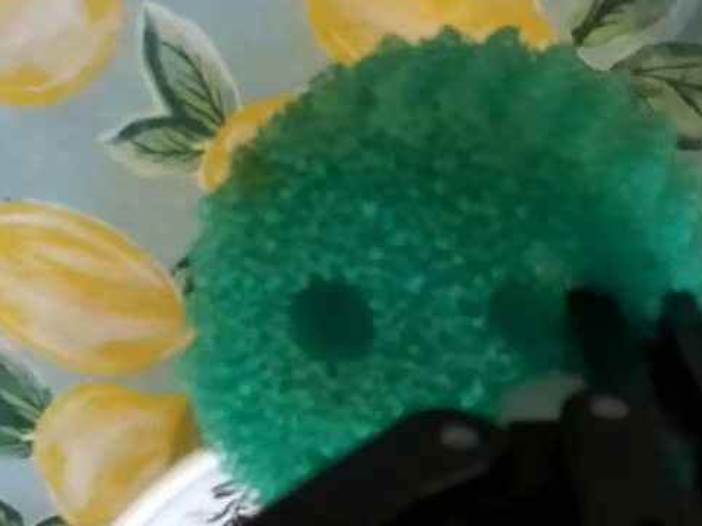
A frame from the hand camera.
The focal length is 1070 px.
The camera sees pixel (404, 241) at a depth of 177 mm.
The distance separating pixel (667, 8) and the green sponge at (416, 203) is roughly 180 mm.
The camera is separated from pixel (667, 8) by 318 mm.
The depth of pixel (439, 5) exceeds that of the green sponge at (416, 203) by 161 mm.
